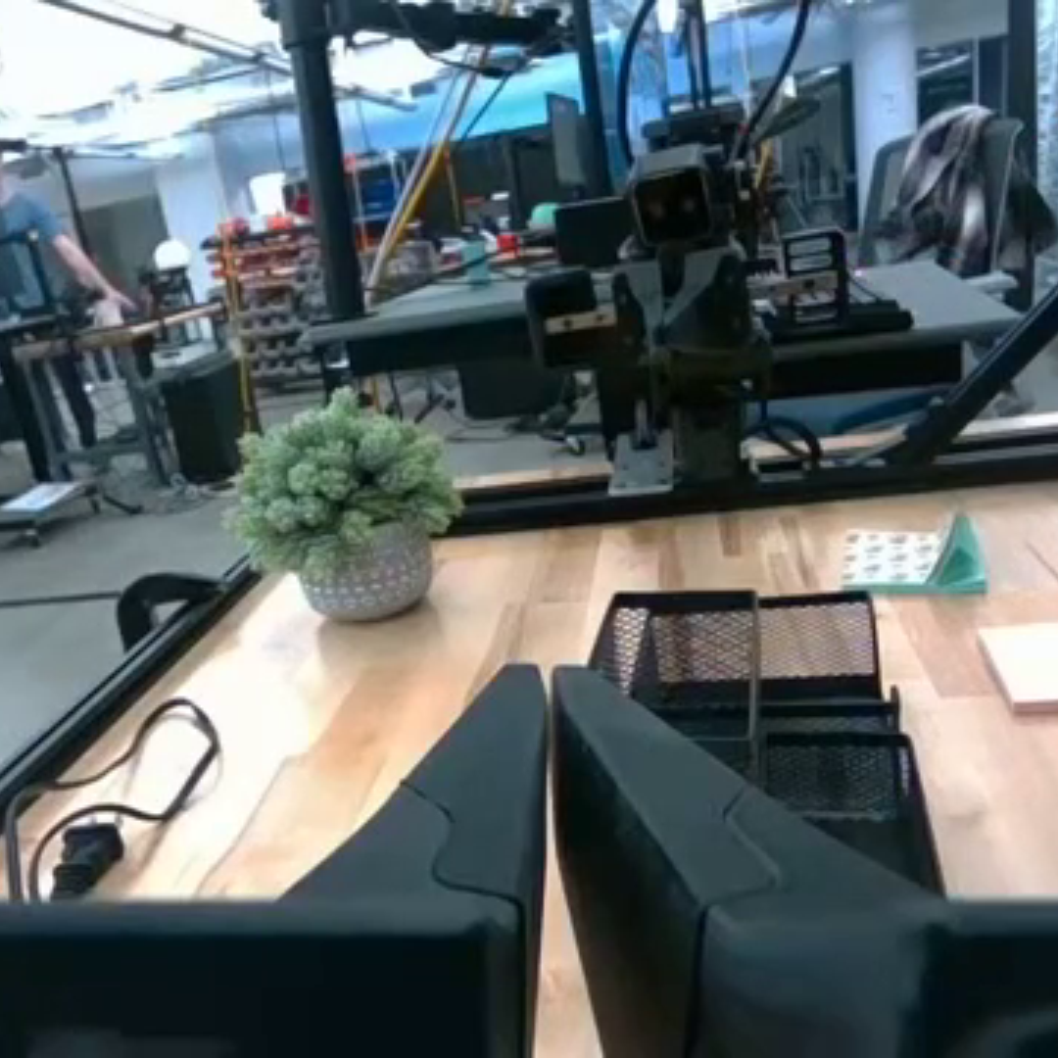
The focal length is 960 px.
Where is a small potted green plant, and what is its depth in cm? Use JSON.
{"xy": [348, 489], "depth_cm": 62.3}
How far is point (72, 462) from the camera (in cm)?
420.9
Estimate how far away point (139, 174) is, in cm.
492.1
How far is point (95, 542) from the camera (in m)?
3.733
